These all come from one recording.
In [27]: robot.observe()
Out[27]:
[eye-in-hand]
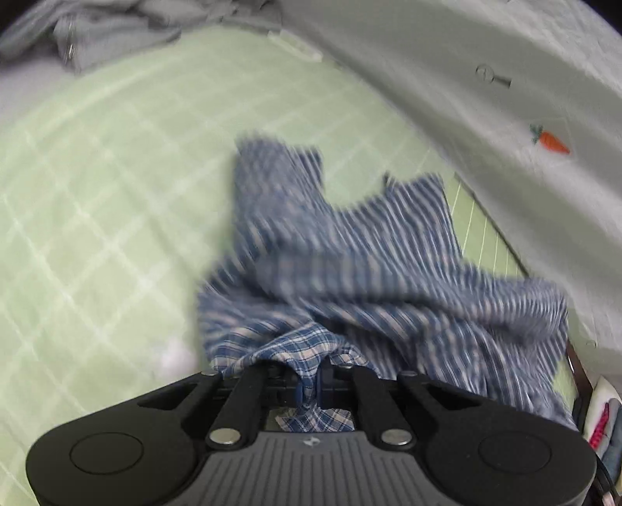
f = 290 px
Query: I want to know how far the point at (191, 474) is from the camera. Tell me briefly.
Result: I'd say 1.8 inches.
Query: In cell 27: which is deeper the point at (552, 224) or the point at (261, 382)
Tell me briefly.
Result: The point at (552, 224) is farther.
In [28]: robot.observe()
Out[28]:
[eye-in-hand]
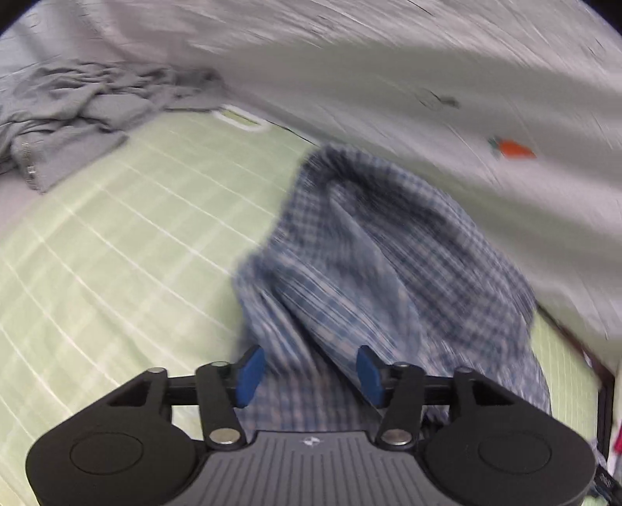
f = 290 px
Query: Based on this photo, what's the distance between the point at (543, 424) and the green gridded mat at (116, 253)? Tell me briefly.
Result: 12.1 inches or so.
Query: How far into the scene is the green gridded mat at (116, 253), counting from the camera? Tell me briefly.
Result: That's 9.0 inches.
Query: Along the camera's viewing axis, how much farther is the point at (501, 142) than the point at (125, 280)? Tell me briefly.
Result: 3.5 inches behind.
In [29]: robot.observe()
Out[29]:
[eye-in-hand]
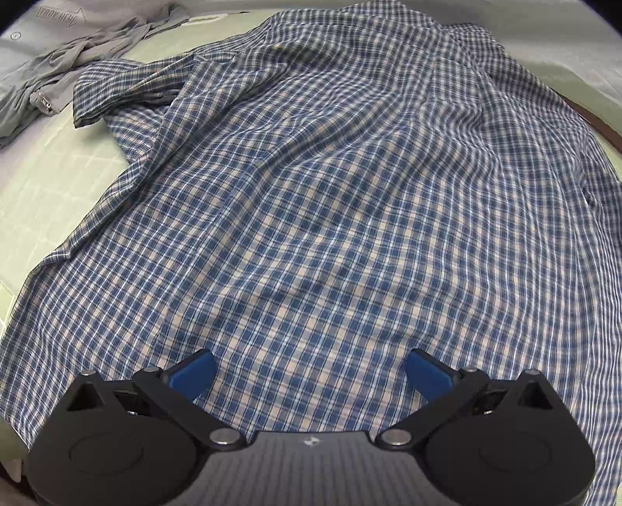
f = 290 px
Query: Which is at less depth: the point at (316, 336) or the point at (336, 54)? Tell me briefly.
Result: That would be the point at (316, 336).
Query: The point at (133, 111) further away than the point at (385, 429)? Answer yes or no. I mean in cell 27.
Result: yes
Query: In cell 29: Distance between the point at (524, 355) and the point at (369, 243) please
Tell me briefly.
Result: Just about 4.7 inches.
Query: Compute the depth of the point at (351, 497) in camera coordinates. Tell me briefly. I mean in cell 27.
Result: It's roughly 1.7 inches from the lens.
